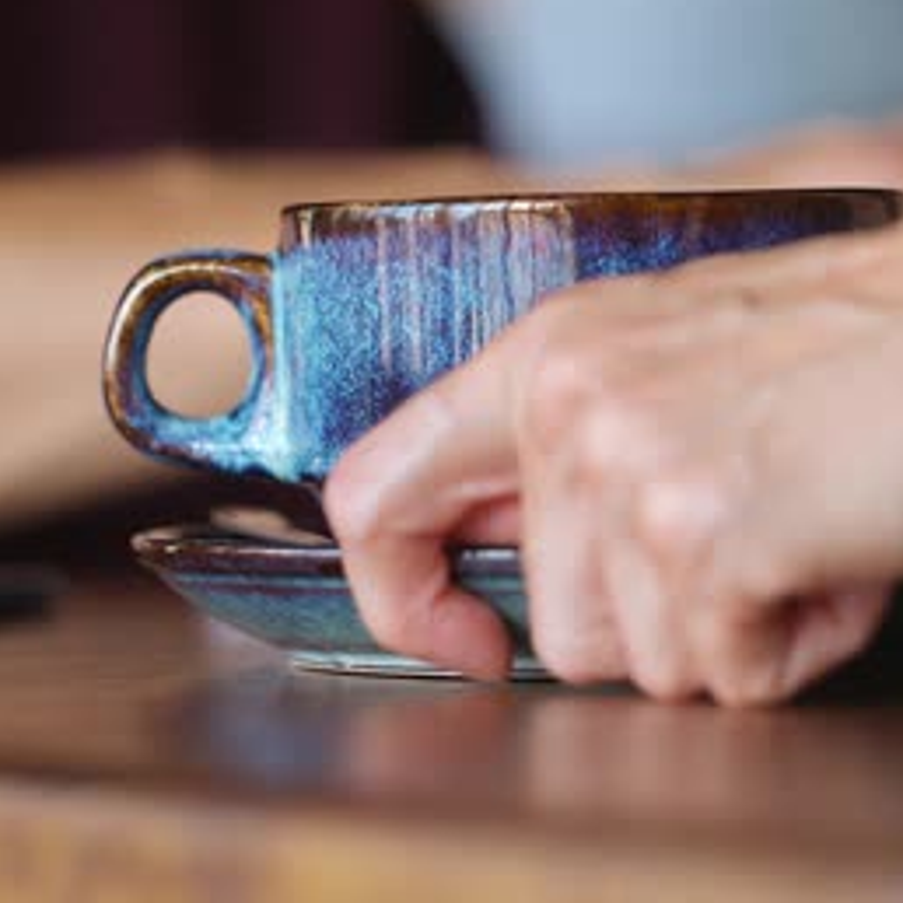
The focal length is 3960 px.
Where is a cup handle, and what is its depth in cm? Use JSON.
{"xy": [134, 341], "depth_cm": 63.8}
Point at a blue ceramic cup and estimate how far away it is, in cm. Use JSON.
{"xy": [418, 302], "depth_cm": 60.7}
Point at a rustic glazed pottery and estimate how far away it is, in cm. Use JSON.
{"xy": [344, 645], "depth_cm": 61.8}
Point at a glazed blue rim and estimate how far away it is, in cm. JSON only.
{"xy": [603, 194], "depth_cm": 59.9}
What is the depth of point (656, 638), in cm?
56.1
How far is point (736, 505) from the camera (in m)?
0.537
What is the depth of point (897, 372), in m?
0.534
